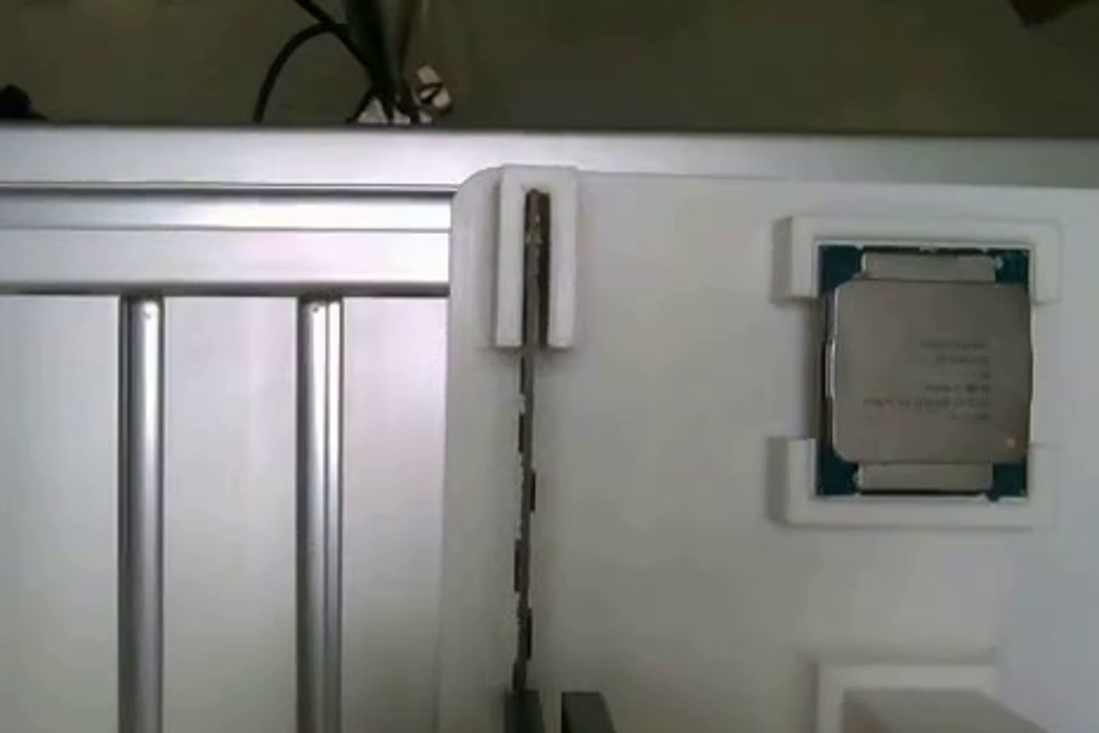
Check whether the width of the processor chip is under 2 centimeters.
no

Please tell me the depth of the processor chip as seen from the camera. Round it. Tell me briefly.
The processor chip is at a depth of 19 centimeters.

